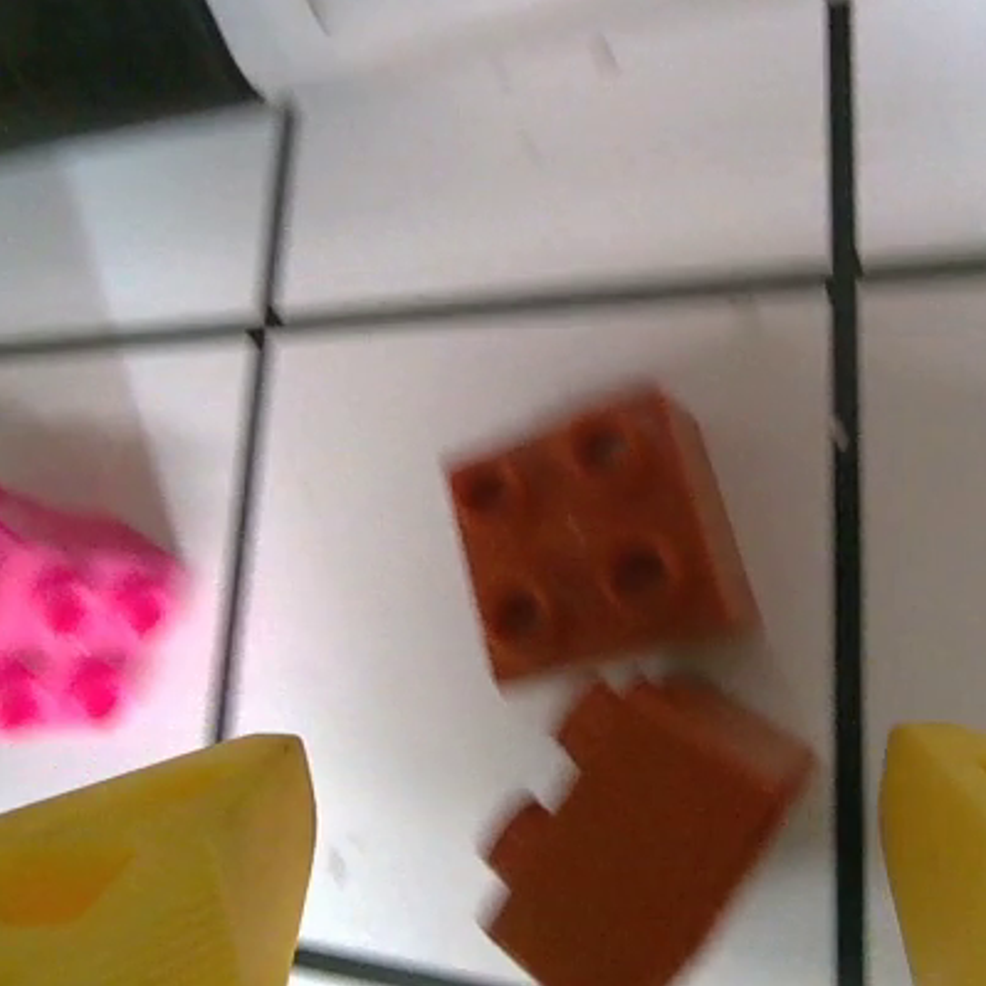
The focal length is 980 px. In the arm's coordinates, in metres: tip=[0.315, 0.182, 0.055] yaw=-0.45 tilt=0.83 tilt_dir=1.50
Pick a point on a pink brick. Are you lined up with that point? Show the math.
Pink brick: at (13, 611)
Spot straight below the gripper: (629, 776)
Error right in the picture ≈ -0.094 m
Error up in the picture ≈ 0.021 m
Picture right, in the arm's axes = (cos(yaw), sin(yaw)) = (cos(-0.45), sin(-0.45)) = (0.900, -0.435)
Picture up, in the arm's axes = (-sin(yaw), cos(yaw)) = (0.435, 0.900)
Move = error right × picture right + error up × picture up = -0.094 × (0.900, -0.435) + 0.021 × (0.435, 0.900) = (-0.075, 0.060) m
Target = tip + move = (0.315, 0.182) + (-0.075, 0.060) = (0.240, 0.242) m
Distance to move = √((-0.075)² + 0.060²) = 0.096 m
Lined up (within 0.02 m)? 0.096 ≥ 0.02, so no
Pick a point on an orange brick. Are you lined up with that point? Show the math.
Orange brick: at (596, 525)
Spot straight below the gripper: (629, 776)
Error right in the picture ≈ -0.006 m
Error up in the picture ≈ 0.028 m
Picture right, in the arm's axes = (cos(yaw), sin(yaw)) = (cos(-0.45), sin(-0.45)) = (0.900, -0.435)
Picture up, in the arm's axes = (-sin(yaw), cos(yaw)) = (0.435, 0.900)
Move = error right × picture right + error up × picture up = -0.006 × (0.900, -0.435) + 0.028 × (0.435, 0.900) = (0.007, 0.028) m
Target = tip + move = (0.315, 0.182) + (0.007, 0.028) = (0.322, 0.210) m
Distance to move = √(0.007² + 0.028²) = 0.029 m
Lined up (within 0.02 m)? 0.029 ≥ 0.02, so no
